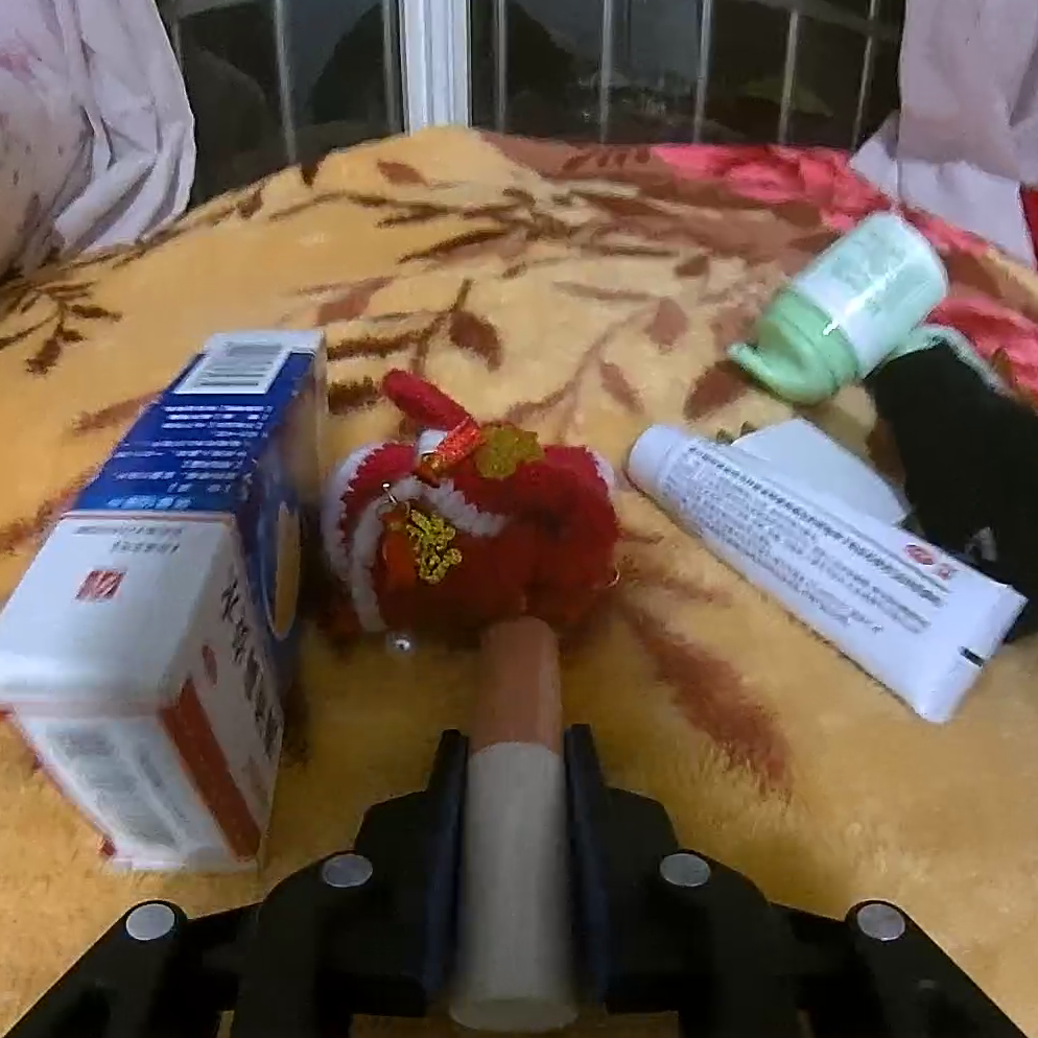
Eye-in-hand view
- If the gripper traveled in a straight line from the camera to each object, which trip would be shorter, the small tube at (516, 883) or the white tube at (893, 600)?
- the small tube
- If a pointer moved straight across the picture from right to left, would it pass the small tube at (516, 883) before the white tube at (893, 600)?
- no
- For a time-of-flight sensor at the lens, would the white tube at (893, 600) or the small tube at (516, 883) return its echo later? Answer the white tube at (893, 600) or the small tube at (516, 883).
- the white tube
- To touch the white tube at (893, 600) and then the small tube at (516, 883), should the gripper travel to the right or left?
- left
